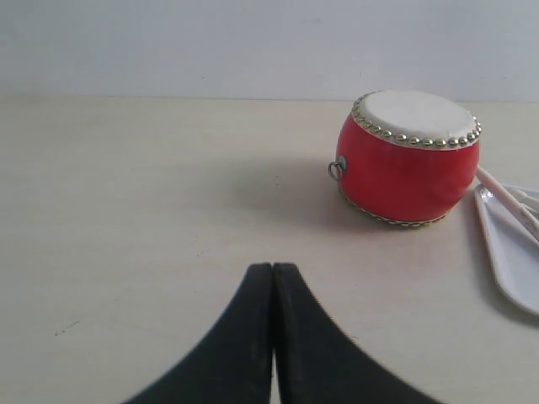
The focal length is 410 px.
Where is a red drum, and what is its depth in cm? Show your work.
Pixel: (405, 166)
Opposite edges: (340, 134), (472, 180)
Size in the image = √((472 - 340)² + (180 - 134)²) = 140 px
Physical size ≈ 13.3 cm
Depth = focal length · physical size / size in the image = 410 · 13.3 / 140 = 39.0 cm
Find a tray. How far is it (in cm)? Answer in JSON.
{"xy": [514, 248], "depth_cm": 40.7}
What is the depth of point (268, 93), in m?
0.682
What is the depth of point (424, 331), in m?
0.324
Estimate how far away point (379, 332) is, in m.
0.321
